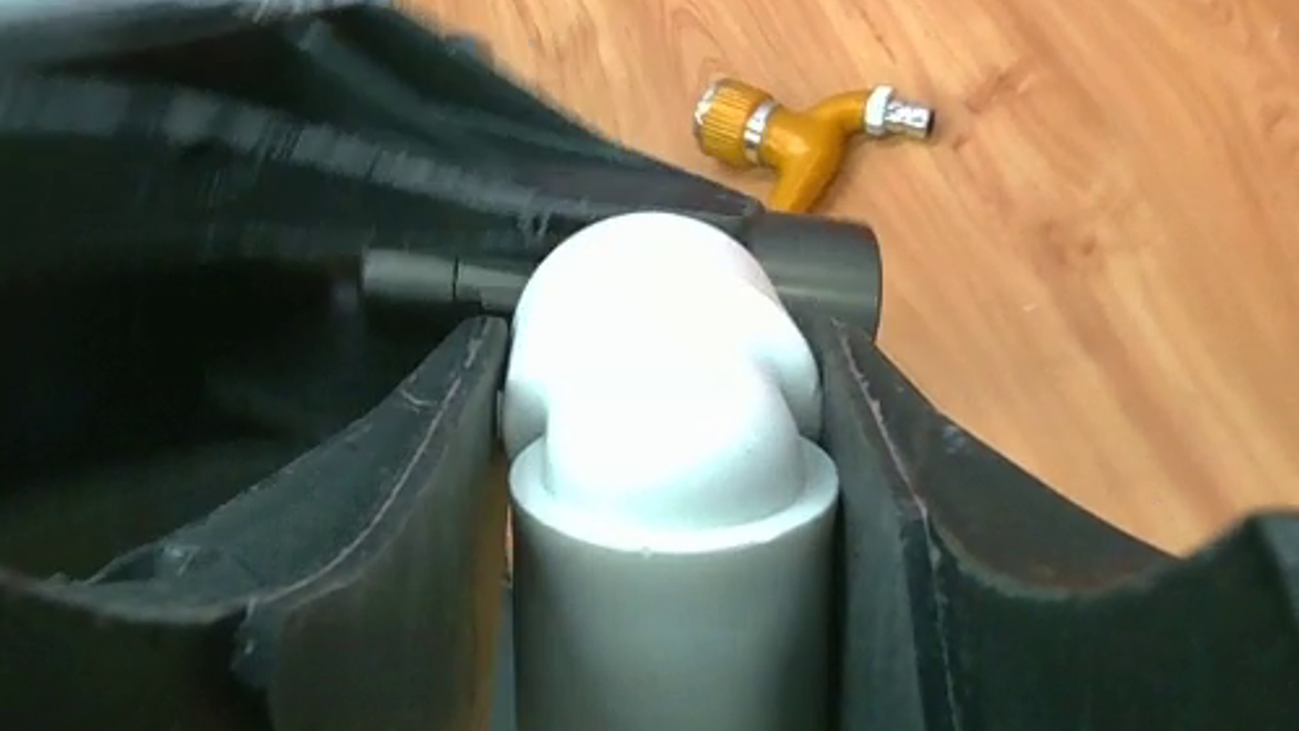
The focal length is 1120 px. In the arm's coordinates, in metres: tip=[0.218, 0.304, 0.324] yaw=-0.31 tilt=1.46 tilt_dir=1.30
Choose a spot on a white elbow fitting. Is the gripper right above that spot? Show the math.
White elbow fitting: at (654, 394)
Where the gripper would land: (618, 341)
Gap right in the picture ≈ 0.016 m
Gap up in the picture ≈ -0.022 m
Picture right, in the arm's axes = (cos(yaw), sin(yaw)) = (cos(-0.31), sin(-0.31)) = (0.952, -0.305)
Picture up, in the arm's axes = (-sin(yaw), cos(yaw)) = (0.305, 0.952)
Move = gap right · picture right + gap up · picture up = 0.016 · (0.952, -0.305) + (-0.022) · (0.305, 0.952) = (0.009, -0.026) m
Goal = tip + move = (0.218, 0.304) + (0.009, -0.026) = (0.227, 0.278) m
Distance to move = √(0.009² + (-0.026)²) = 0.028 m
Lined up (within 0.02 m)? 0.028 ≥ 0.02, so no
